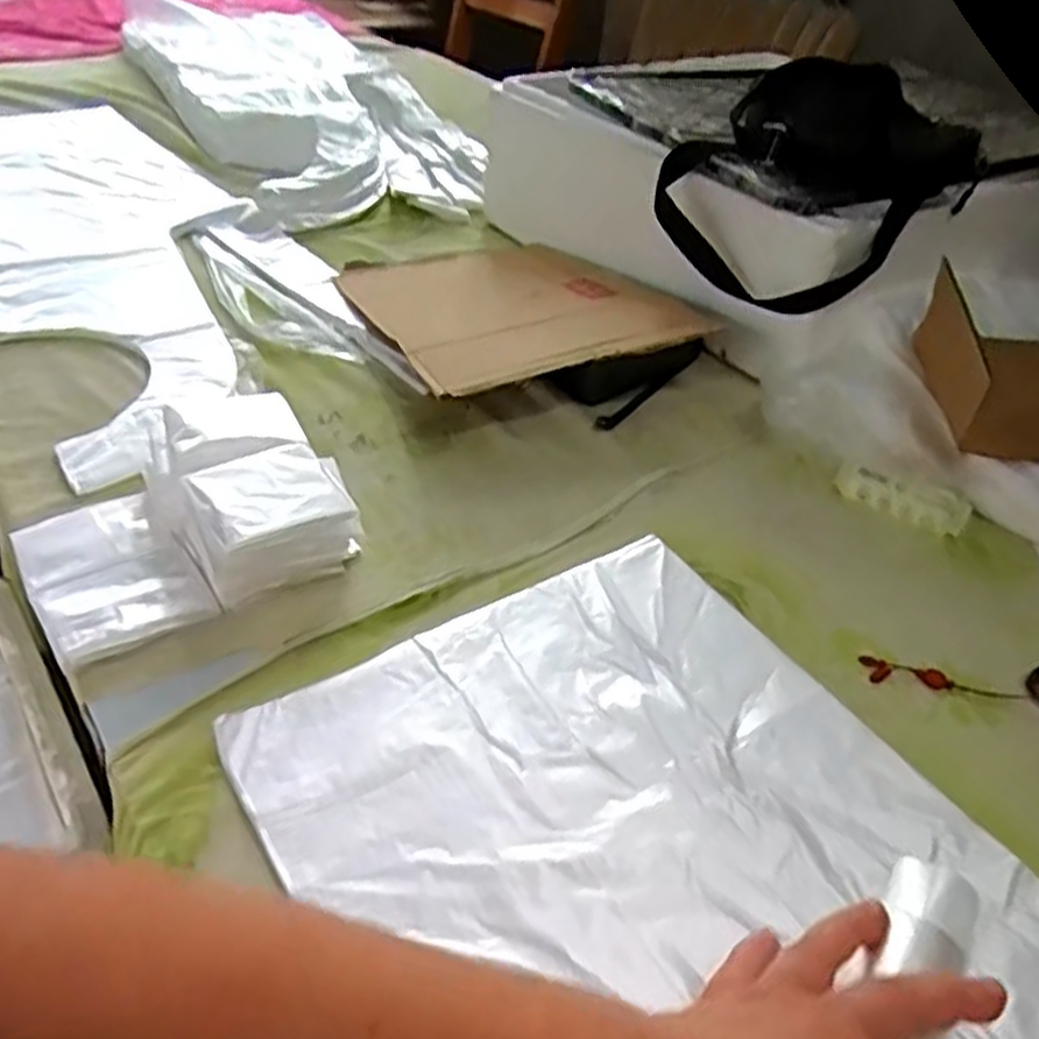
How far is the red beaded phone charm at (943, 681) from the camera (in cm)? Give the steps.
Edges: (868, 674), (1038, 685)
True size ≈ 10.2 cm
Size in the image = √((1038 − 868)² + (685 − 674)²) = 170 px
Focal length ≈ 900 px
Depth = focal length × true size / size in the image = 900 × 10.2 / 170 = 54.0 cm
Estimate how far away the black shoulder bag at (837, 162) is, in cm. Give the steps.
Edges: (688, 263), (899, 79)
True size ≈ 23.1 cm
Size in the image = √((899 − 688)² + (263 − 79)²) = 280 px
Depth = focal length × true size / size in the image = 900 × 23.1 / 280 = 74.2 cm
